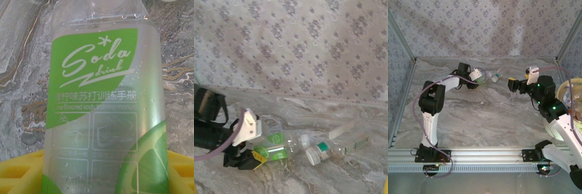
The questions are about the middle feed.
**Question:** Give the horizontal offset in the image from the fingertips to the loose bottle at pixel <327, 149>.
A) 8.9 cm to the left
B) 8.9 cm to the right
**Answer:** B

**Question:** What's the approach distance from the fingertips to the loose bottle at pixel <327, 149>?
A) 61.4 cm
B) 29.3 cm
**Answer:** B

